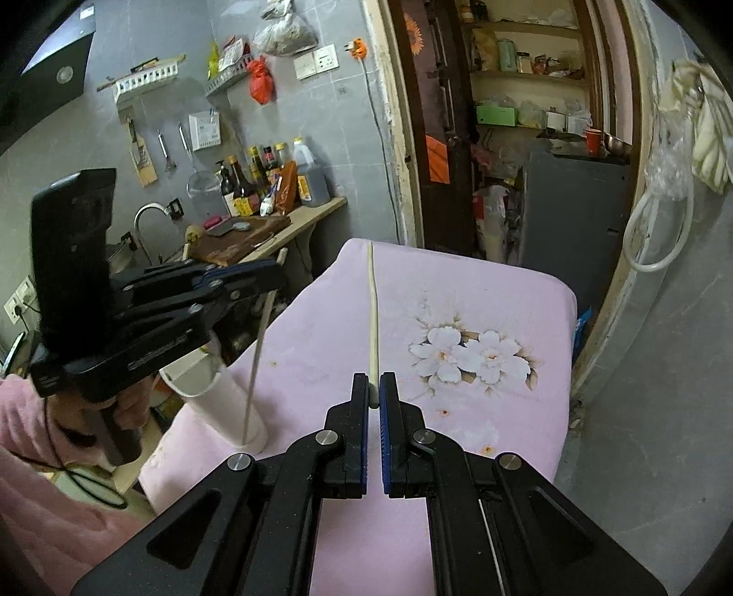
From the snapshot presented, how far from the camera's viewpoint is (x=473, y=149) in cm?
136.9

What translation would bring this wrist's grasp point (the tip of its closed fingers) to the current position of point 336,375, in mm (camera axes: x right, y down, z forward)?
(-46, 55, 258)

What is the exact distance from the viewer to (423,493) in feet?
0.220

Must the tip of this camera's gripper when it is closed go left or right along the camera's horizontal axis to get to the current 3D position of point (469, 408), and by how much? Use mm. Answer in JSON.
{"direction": "right", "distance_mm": 120}

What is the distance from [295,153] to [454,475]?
0.979 m

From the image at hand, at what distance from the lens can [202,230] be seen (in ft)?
3.158

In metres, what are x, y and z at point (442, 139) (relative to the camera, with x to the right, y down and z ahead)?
(0.396, -0.922, 1.283)

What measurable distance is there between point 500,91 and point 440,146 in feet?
2.300

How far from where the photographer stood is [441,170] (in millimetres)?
1410

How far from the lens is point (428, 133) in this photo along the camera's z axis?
1296 millimetres

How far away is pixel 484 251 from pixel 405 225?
101.5 centimetres

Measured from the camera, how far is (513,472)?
2.37 inches

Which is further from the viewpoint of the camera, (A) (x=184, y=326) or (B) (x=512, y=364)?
(B) (x=512, y=364)

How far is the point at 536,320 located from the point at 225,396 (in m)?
0.436

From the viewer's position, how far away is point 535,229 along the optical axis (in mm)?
946

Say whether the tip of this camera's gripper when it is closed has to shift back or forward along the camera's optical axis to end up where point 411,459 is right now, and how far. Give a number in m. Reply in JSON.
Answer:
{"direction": "back", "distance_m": 0.055}

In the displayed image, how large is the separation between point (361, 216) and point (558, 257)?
0.809m

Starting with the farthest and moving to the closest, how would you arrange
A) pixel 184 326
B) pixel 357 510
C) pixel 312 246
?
1. pixel 312 246
2. pixel 357 510
3. pixel 184 326

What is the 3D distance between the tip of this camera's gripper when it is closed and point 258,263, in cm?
10.7

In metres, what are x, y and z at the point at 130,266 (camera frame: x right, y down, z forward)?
(-0.685, -0.126, 0.587)

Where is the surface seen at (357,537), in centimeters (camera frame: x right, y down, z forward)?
(-1.1, 22.7, 21.6)

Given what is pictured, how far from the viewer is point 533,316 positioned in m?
0.391

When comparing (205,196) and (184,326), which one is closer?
(184,326)

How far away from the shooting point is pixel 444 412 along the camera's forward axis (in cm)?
31.2

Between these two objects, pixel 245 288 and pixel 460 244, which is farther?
pixel 460 244

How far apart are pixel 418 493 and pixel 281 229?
838mm

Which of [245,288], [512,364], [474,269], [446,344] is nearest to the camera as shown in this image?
[245,288]
